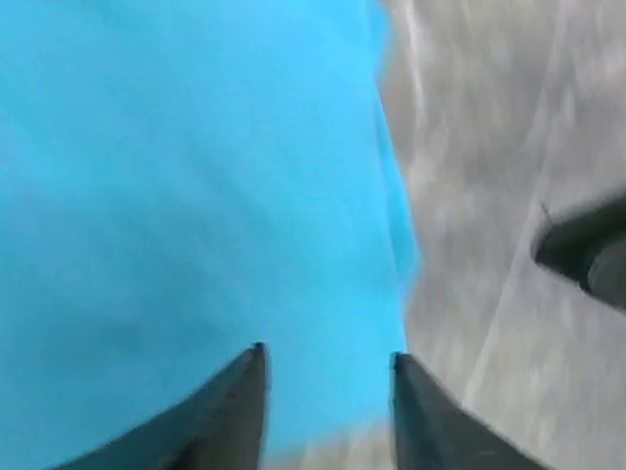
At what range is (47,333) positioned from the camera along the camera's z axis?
0.242 m

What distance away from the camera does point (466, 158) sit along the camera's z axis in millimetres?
374

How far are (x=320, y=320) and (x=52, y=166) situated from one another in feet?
0.455

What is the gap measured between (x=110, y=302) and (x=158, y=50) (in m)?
0.100

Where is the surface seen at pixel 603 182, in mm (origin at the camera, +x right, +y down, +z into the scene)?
(212, -38, 464)

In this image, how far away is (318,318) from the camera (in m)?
0.314

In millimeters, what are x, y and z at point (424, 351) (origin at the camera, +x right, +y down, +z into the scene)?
(64, 67, 363)

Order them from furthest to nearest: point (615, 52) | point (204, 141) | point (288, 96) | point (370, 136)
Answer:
1. point (615, 52)
2. point (370, 136)
3. point (288, 96)
4. point (204, 141)

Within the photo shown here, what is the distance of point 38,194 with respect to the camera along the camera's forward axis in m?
0.240

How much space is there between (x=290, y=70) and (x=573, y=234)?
0.159m

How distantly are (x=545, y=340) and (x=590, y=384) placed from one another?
7.7cm

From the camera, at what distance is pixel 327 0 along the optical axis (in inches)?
12.22

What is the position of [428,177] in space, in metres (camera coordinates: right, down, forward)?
(0.063, -0.031, 0.357)

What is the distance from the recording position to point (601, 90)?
0.453 metres

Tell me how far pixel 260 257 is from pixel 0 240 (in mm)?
106

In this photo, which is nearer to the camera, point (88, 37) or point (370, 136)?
point (88, 37)

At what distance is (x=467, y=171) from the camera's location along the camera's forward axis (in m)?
0.376

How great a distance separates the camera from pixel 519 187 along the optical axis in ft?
1.331

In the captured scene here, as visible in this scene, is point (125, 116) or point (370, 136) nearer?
point (125, 116)

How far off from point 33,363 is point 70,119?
90mm

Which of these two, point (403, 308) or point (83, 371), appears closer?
point (83, 371)

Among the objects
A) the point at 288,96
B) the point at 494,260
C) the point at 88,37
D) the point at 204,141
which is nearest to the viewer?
the point at 88,37

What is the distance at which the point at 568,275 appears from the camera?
0.192 meters
